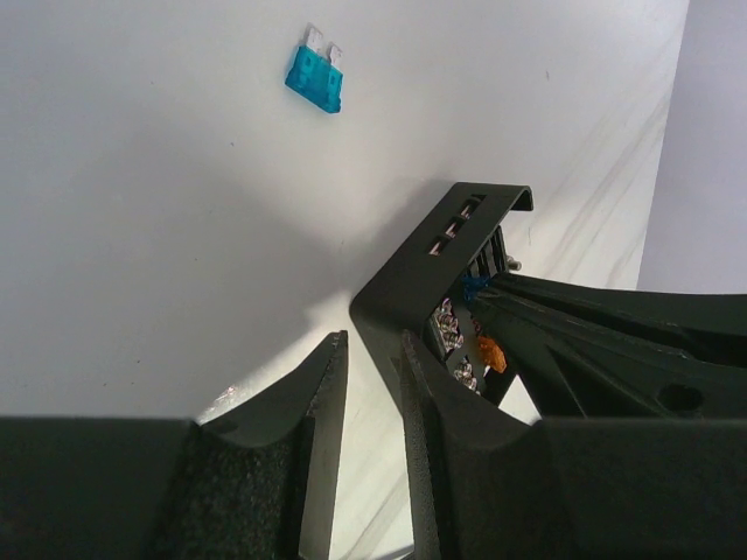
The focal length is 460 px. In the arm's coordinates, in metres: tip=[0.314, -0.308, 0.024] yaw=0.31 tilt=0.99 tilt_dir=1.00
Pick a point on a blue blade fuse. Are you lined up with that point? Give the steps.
Blue blade fuse: at (315, 76)
Going straight down, the gripper lands at: (354, 336)
Gap right in the picture ≈ -0.001 m
Gap up in the picture ≈ 0.079 m
Picture right, in the arm's axes = (cos(yaw), sin(yaw)) = (cos(0.31), sin(0.31)) = (0.952, 0.305)
Picture up, in the arm's axes = (-sin(yaw), cos(yaw)) = (-0.305, 0.952)
Move = gap right × picture right + gap up × picture up = -0.001 × (0.952, 0.305) + 0.079 × (-0.305, 0.952) = (-0.025, 0.075) m
Goal = tip + move = (0.314, -0.308) + (-0.025, 0.075) = (0.289, -0.233) m
Distance to move = √((-0.025)² + 0.075²) = 0.079 m
Lined up (within 0.02 m)? 0.079 ≥ 0.02, so no
